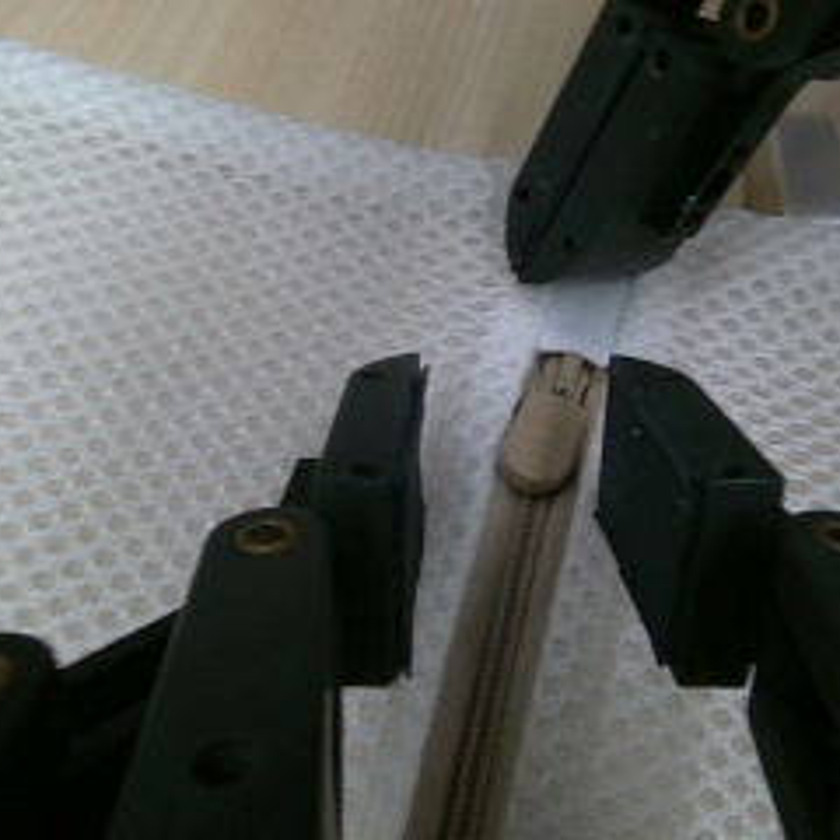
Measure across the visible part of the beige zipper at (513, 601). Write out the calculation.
True size ≈ 1.1 cm
Edge pixels: (470, 591), (548, 610)
Size in the image = √((548 - 470)² + (610 - 591)²) = 80 px
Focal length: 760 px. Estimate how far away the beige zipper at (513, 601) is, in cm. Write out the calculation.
Distance = focal length × true size / size in the image = 760 × 1.1 / 80 = 10.5 cm
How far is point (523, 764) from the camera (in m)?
0.100
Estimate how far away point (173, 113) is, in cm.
13.1
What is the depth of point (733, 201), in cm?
13.8
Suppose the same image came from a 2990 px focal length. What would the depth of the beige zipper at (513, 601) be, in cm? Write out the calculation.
Distance = focal length × true size / size in the image = 2990 × 1.1 / 80 = 41.1 cm
